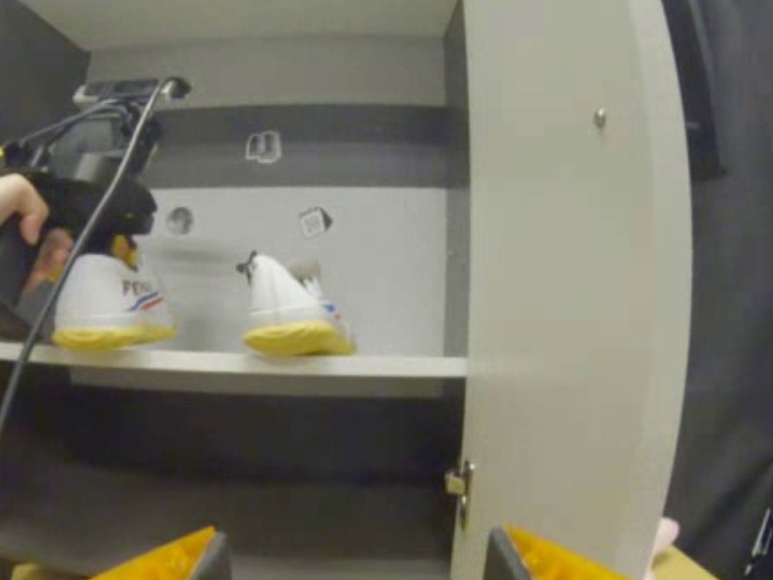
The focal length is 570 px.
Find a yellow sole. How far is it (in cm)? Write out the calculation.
Position in the image: (287, 338)
Opposite edges: (245, 340), (345, 337)
Apparent size = √((345 - 245)² + (340 - 337)²) = 100 px
Actual size ≈ 7.5 cm
Distance = focal length · actual size / apparent size = 570 · 7.5 / 100 = 42.8 cm
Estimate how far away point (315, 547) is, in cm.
49.7
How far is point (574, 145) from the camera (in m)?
0.22
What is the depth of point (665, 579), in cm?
58.3
